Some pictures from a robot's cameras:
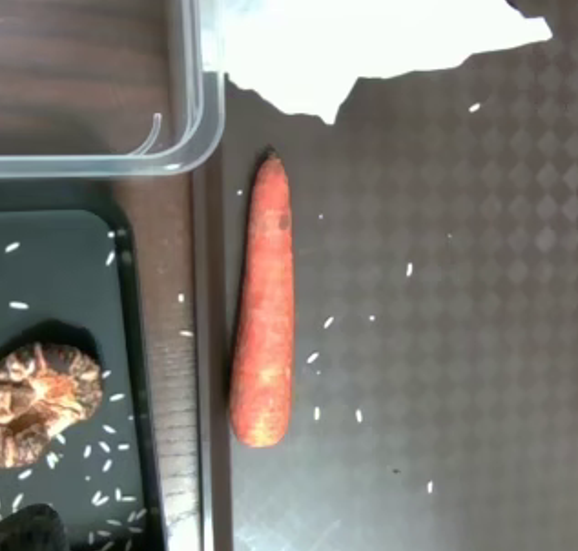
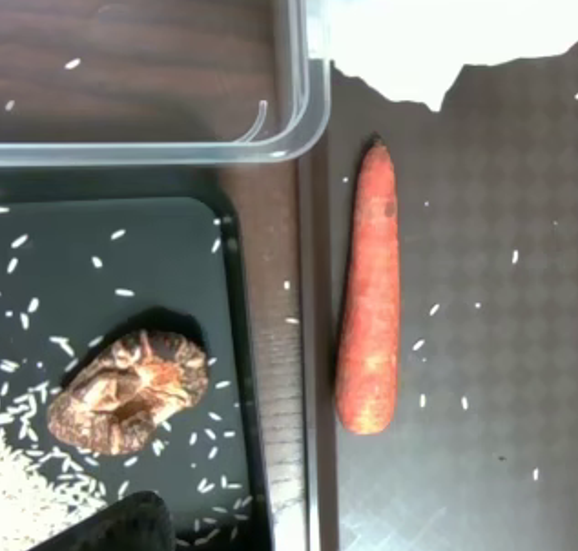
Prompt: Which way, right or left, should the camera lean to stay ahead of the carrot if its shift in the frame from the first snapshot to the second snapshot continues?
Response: right

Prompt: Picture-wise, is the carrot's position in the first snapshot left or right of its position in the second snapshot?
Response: left

